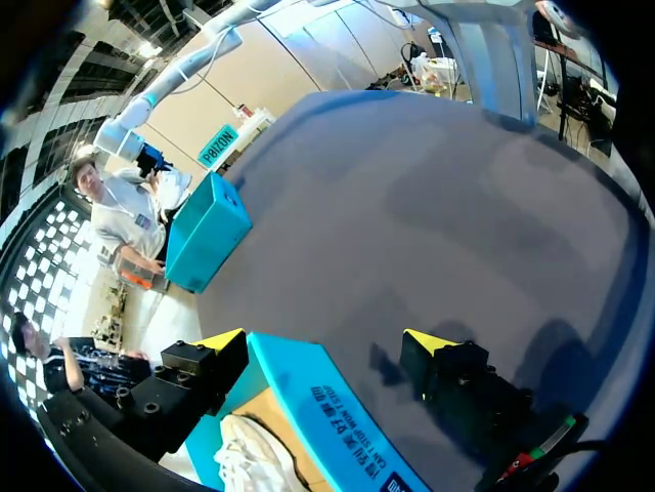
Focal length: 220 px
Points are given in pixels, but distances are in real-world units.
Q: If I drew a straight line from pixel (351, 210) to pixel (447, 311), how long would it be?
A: I get 26.2 centimeters.
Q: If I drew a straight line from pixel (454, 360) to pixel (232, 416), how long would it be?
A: I get 40.5 centimeters.
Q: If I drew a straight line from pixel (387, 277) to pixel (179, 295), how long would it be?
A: I get 338.6 centimeters.
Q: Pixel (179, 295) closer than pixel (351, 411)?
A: no
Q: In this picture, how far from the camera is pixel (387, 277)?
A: The depth is 32.4 centimeters.
